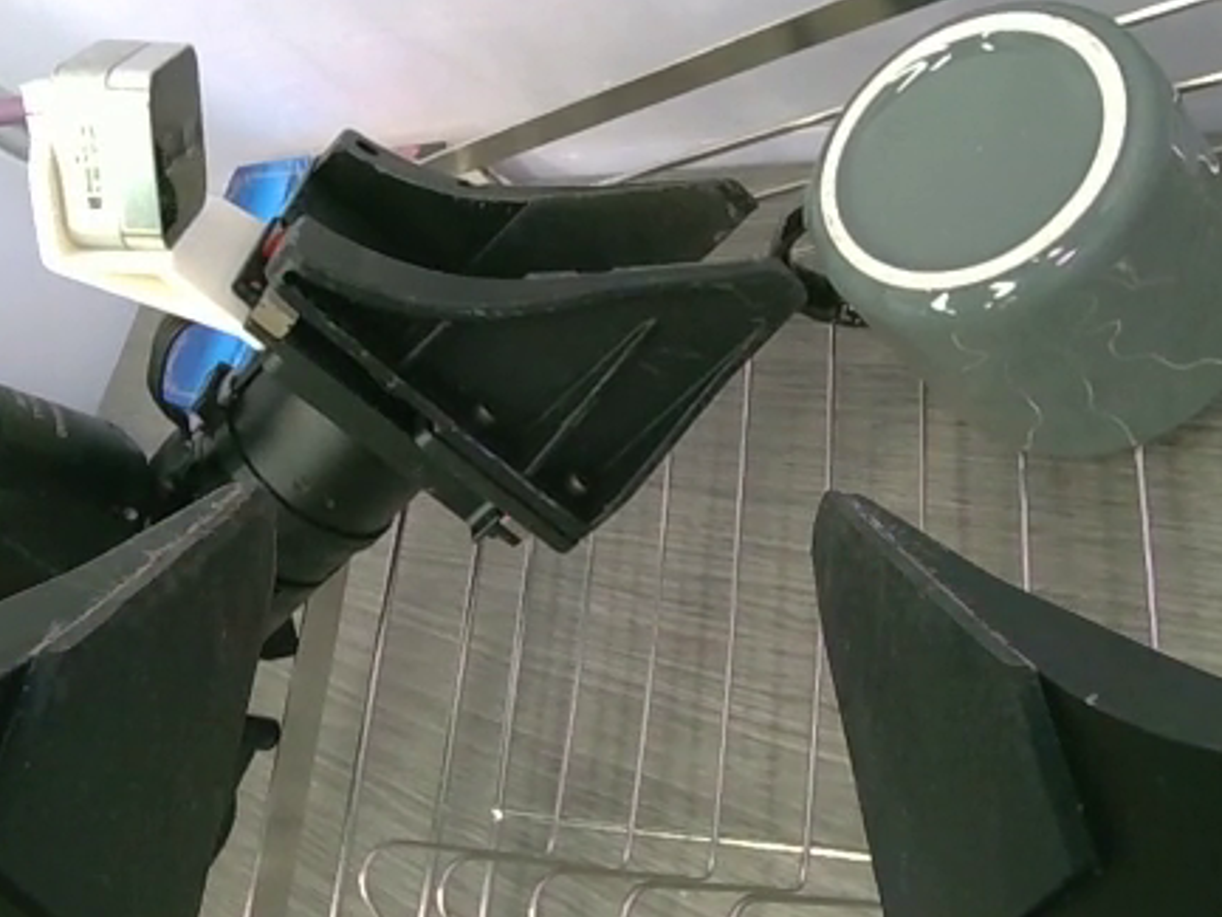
> The dark grey mug would linger in the frame longest under a pan in which direction, left or right?
right
> Pushing it away from the image centre, which direction does the dark grey mug go: right or left?
right
